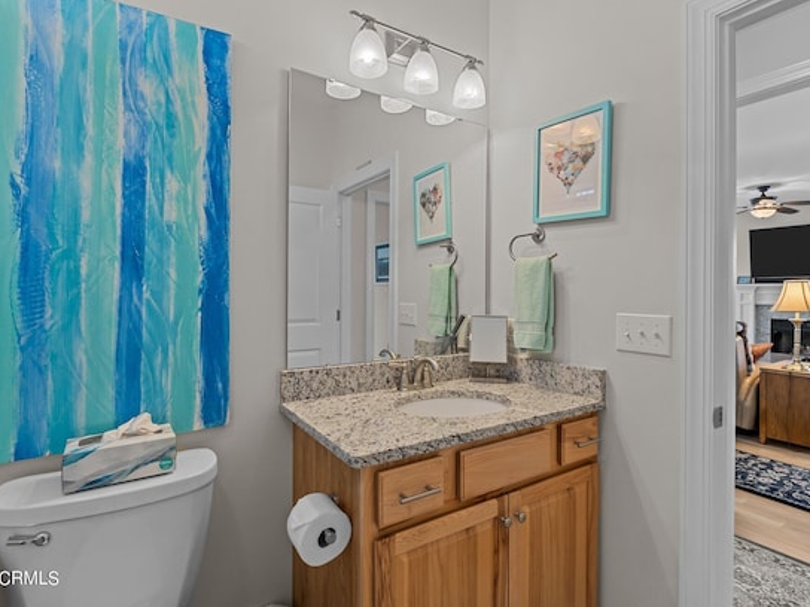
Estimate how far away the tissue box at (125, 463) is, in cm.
109.3
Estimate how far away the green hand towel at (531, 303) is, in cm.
169.9
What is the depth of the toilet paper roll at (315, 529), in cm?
108.1
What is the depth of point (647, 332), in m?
1.440
